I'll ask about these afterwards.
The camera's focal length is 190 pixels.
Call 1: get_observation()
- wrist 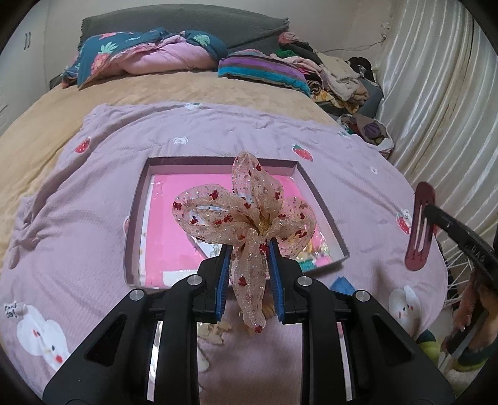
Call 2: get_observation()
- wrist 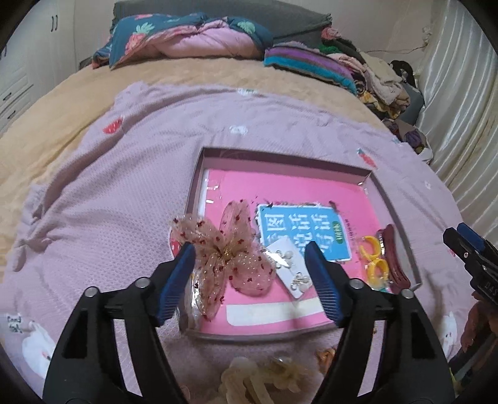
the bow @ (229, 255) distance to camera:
0.172 m
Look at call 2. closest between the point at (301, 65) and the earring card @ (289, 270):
the earring card @ (289, 270)
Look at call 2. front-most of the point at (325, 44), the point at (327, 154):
the point at (327, 154)
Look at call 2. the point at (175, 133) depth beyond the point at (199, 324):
0.158 m
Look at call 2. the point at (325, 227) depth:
0.243 m
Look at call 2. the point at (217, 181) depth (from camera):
0.265 m
